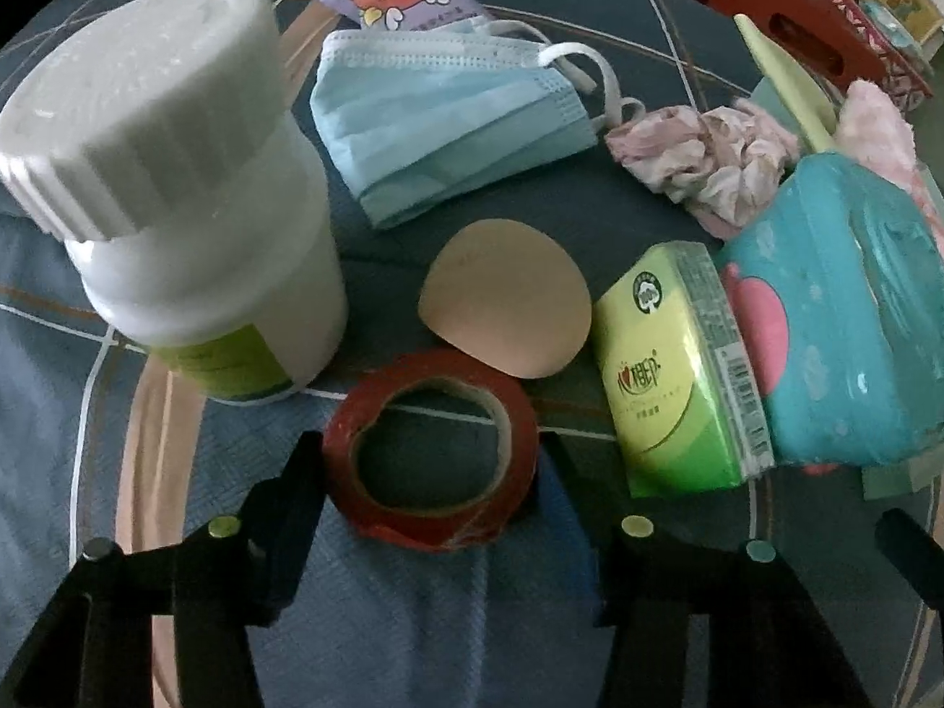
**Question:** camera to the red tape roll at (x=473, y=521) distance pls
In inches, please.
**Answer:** 3.9 in

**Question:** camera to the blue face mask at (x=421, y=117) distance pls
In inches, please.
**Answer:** 5.2 in

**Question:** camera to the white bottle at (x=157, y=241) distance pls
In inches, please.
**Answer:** 2.3 in

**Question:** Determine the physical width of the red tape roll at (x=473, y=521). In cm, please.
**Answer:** 5.2 cm

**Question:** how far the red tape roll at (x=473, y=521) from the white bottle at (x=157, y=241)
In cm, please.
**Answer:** 9.0 cm

